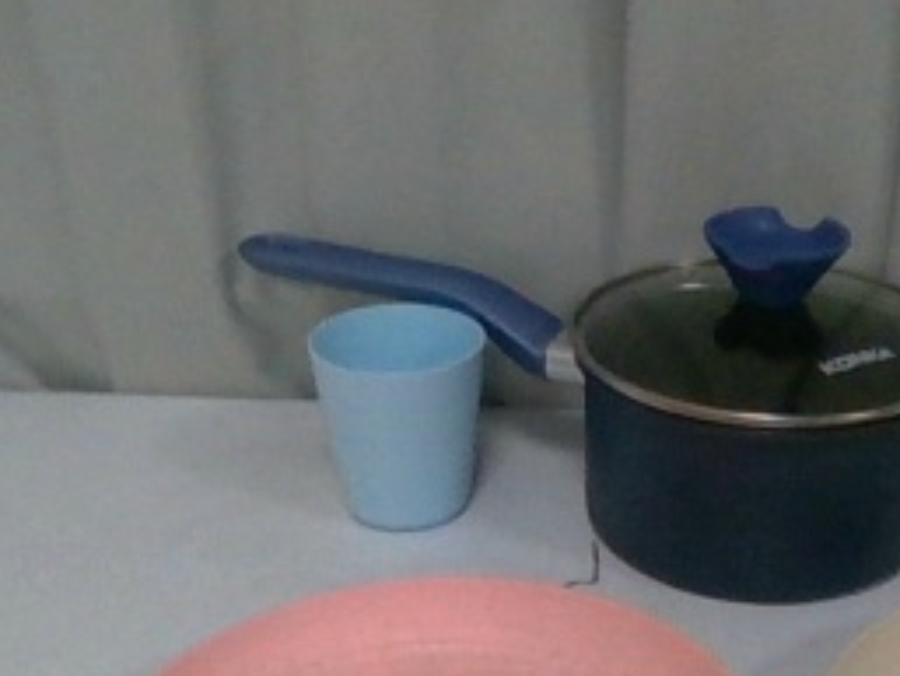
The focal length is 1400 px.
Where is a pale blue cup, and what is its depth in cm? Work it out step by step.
Location: (393, 366)
Endpoints: (382, 525), (400, 302)
Size in the image = √((400 − 382)² + (525 − 302)²) = 224 px
Physical size ≈ 10.2 cm
Distance = focal length × physical size ÷ size in the image = 1400 × 10.2 ÷ 224 = 63.7 cm
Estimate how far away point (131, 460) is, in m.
0.680
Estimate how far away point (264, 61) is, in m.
0.618
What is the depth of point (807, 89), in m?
0.618
